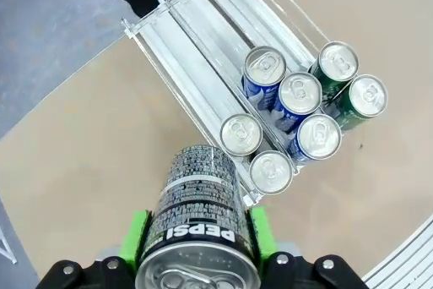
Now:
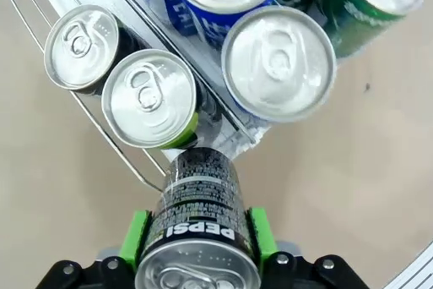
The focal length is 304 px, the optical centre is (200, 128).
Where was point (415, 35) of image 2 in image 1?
[394, 114]
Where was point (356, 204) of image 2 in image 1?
[351, 216]
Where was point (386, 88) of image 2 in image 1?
[372, 147]
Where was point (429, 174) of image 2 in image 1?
[398, 200]
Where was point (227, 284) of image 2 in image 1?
moved
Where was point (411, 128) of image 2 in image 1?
[386, 171]
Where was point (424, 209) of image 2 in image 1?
[395, 222]
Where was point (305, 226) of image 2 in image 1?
[319, 226]
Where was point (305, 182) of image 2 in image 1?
[321, 200]
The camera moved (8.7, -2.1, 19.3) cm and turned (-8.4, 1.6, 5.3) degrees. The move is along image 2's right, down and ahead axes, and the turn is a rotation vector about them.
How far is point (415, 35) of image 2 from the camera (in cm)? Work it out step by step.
Match in image 1: (394, 114)
Lens distortion: too large to triangulate
Depth ≈ 24.9 cm
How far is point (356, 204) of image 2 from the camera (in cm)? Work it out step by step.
Match in image 1: (351, 216)
Lens distortion: too large to triangulate
Depth ≈ 26.1 cm
